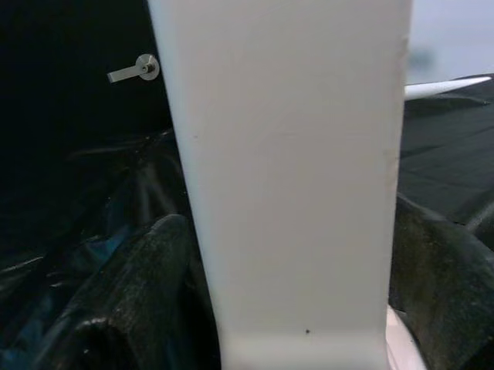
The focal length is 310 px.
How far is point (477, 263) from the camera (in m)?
0.061
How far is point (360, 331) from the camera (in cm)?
6.9
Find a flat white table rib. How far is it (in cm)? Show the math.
Pixel: (286, 185)
Endpoints: (186, 185), (397, 185)
Apparent span = 397 - 186 = 211 px
Physical span ~ 4.1 cm
Distance from the camera = focal length * physical span / apparent span = 310 * 4.1 / 211 = 6.0 cm
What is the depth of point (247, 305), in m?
0.070
